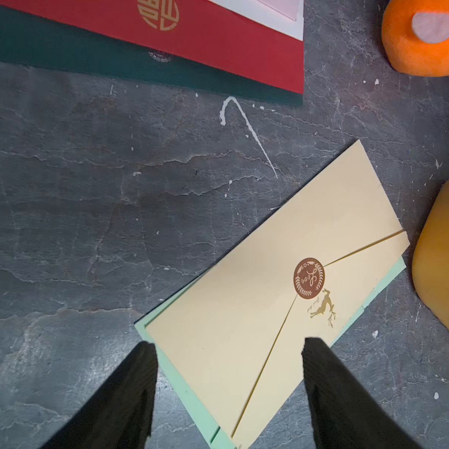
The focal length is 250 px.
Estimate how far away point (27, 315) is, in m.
0.134
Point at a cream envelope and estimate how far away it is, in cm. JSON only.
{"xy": [260, 292], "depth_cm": 18.5}
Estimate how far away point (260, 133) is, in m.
0.190
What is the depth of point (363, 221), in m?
0.223
